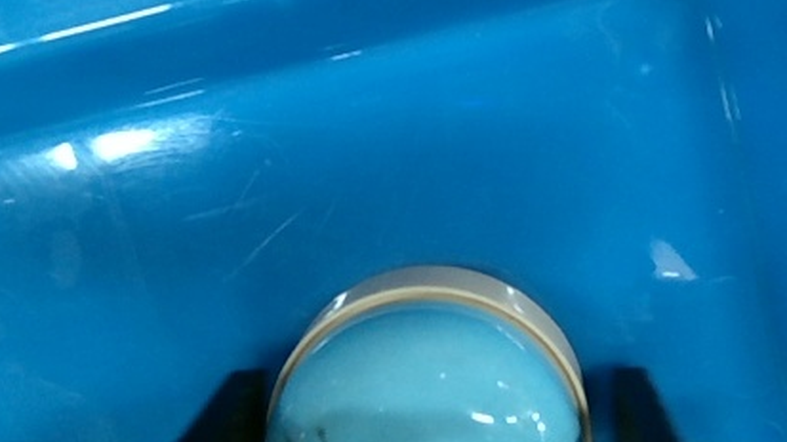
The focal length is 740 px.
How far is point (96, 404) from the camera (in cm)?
15.7
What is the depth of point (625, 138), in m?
0.149
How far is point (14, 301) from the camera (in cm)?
15.6
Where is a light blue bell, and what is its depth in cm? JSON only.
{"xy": [431, 410], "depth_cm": 12.4}
